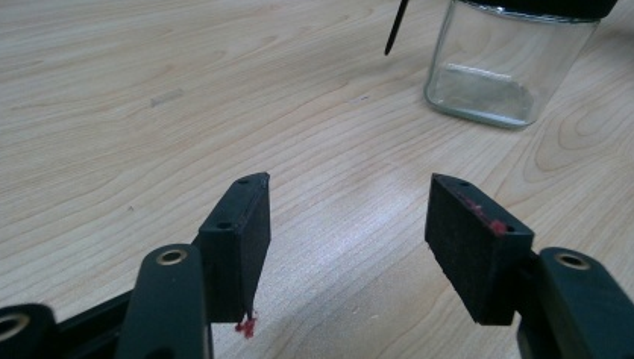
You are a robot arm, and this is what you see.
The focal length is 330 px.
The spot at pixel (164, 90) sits 22.1 cm from the camera.
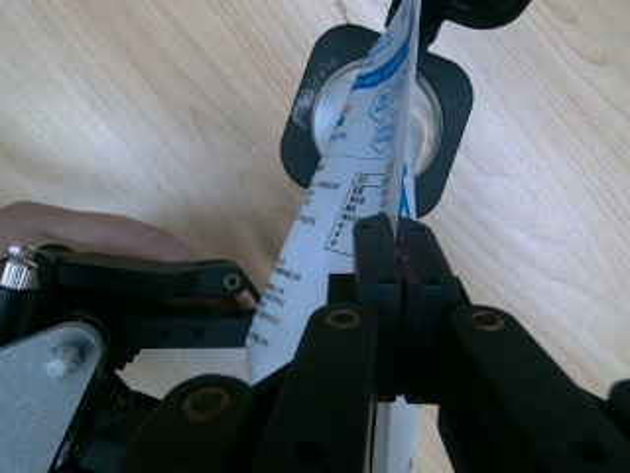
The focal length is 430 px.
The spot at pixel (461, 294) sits 8.2 cm from the camera.
